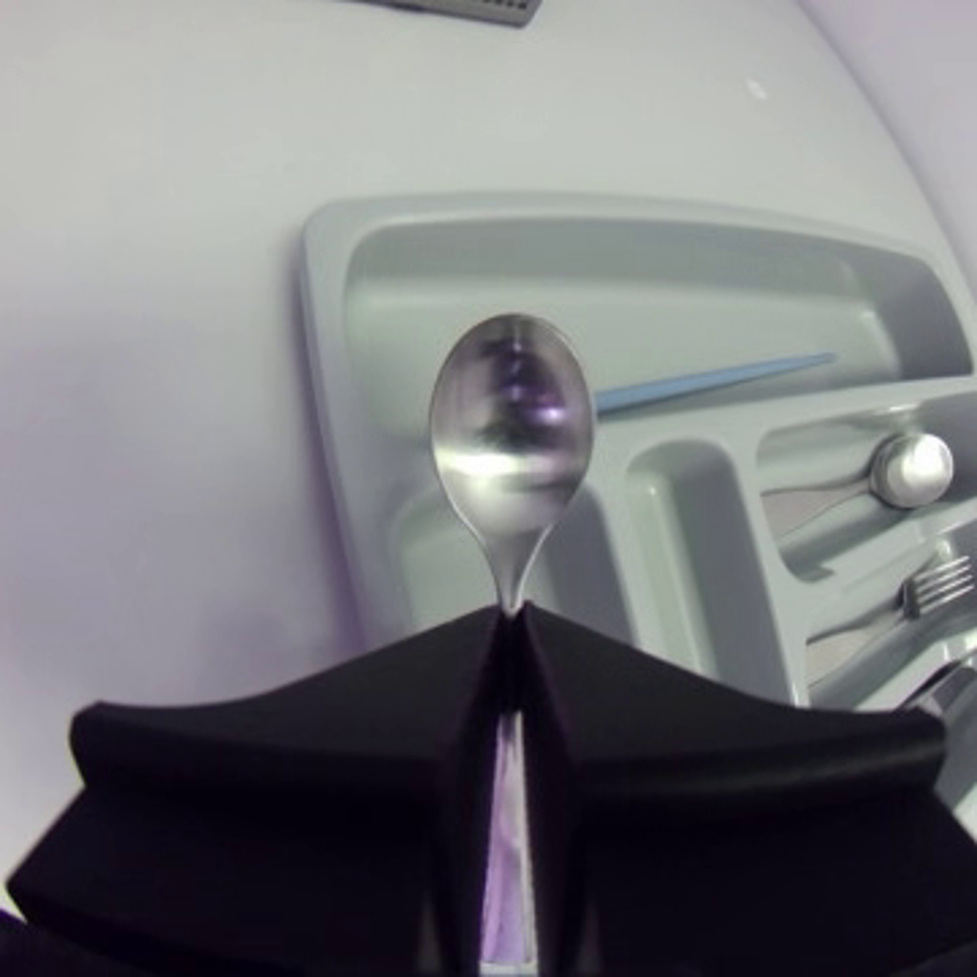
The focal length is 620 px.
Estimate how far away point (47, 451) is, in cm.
14.5
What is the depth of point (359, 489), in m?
0.151
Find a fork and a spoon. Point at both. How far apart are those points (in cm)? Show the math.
Fork: at (943, 582), depth: about 28.7 cm
Spoon: at (508, 408), depth: about 10.2 cm
Gap in the image plane: about 25.7 cm
Depth gap = 28.7 - 10.2 = 18.5 cm
Straight-line distance = sqrt(gap in the image plane^2 + depth gap^2) = sqrt(25.7^2 + 18.5^2) = 31.7 cm
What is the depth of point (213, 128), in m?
0.196
